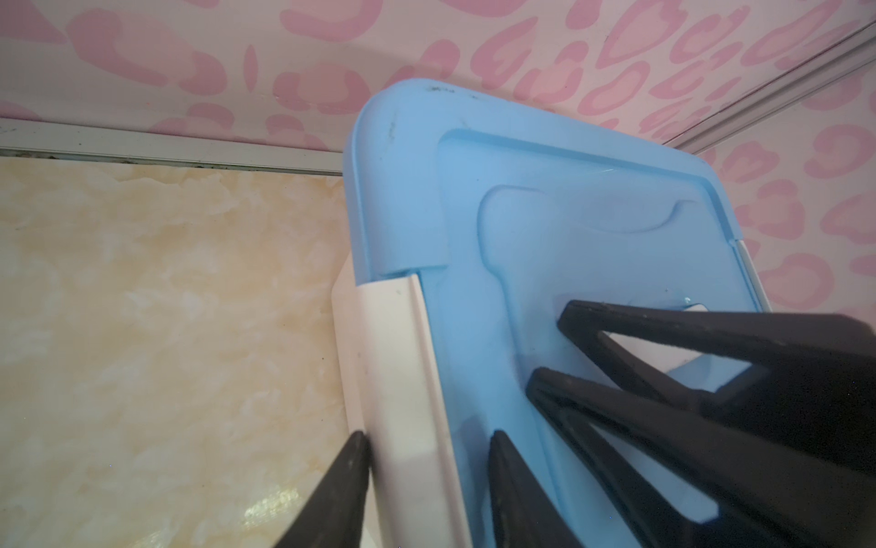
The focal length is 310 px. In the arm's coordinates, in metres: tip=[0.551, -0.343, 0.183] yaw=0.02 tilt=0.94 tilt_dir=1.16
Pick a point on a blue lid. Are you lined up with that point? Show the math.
Blue lid: at (593, 227)
Going straight down, the gripper lands at: (423, 450)
Gap right in the image ≈ 0.095 m
Gap up in the image ≈ 0.091 m
Image right, in the arm's axes = (cos(yaw), sin(yaw)) = (cos(0.02), sin(0.02)) = (1.000, 0.020)
Image up, in the arm's axes = (-sin(yaw), cos(yaw)) = (-0.020, 1.000)
Move = gap right * image right + gap up * image up = 0.095 * (1.000, 0.020) + 0.091 * (-0.020, 1.000) = (0.093, 0.093) m
Goal = tip + move = (0.551, -0.343) + (0.093, 0.093) = (0.644, -0.250) m
Length of the move = sqrt(0.093^2 + 0.093^2) = 0.132 m
Lined up (within 0.02 m)? 0.132 >= 0.02, so no
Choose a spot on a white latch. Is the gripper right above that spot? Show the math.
White latch: at (398, 361)
Going straight down, the gripper lands at: (423, 450)
Gap right in the image ≈ -0.015 m
Gap up in the image ≈ 0.023 m
Image right, in the arm's axes = (cos(yaw), sin(yaw)) = (cos(0.02), sin(0.02)) = (1.000, 0.020)
Image up, in the arm's axes = (-sin(yaw), cos(yaw)) = (-0.020, 1.000)
Move = gap right * image right + gap up * image up = -0.015 * (1.000, 0.020) + 0.023 * (-0.020, 1.000) = (-0.015, 0.023) m
Goal = tip + move = (0.551, -0.343) + (-0.015, 0.023) = (0.536, -0.320) m
Length of the move = sqrt((-0.015)^2 + 0.023^2) = 0.027 m
Lined up (within 0.02 m)? 0.027 >= 0.02, so no
